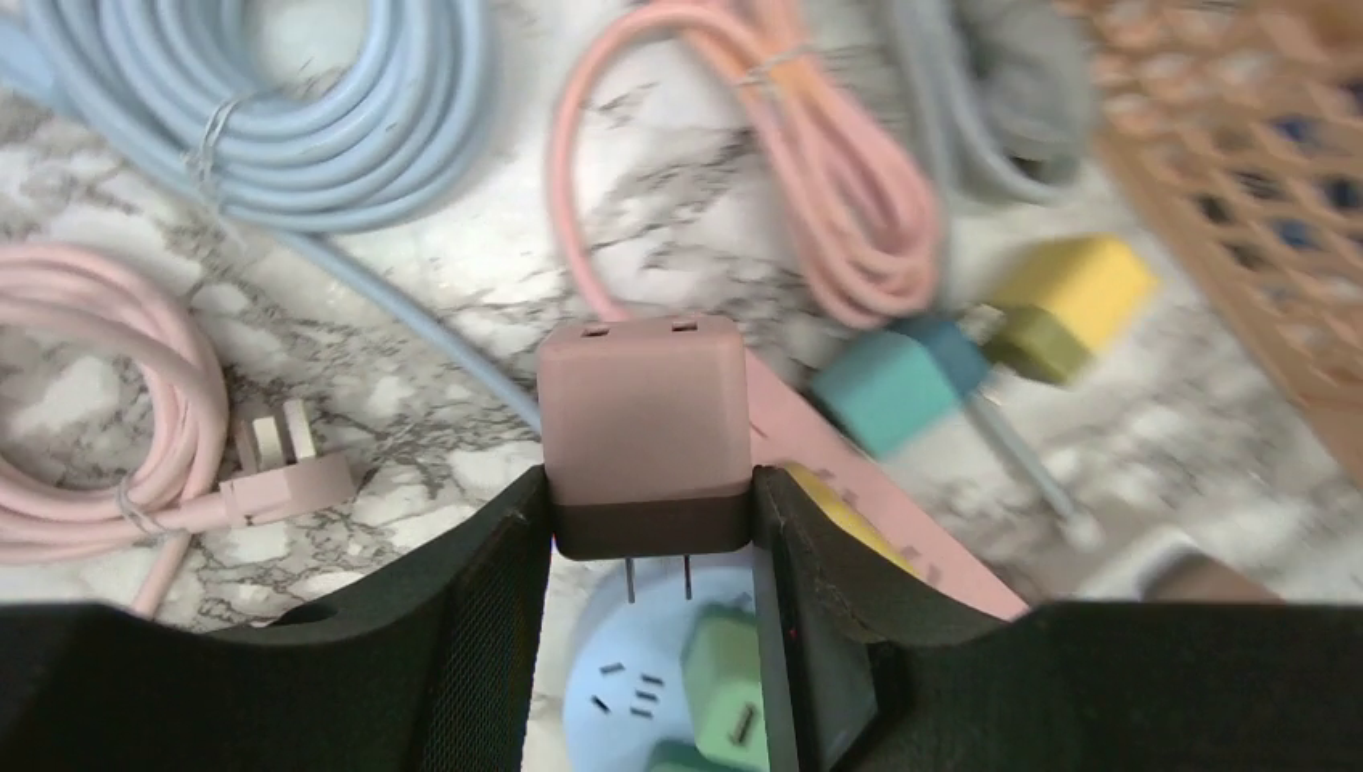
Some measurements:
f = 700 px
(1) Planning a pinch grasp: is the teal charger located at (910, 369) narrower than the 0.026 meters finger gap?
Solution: no
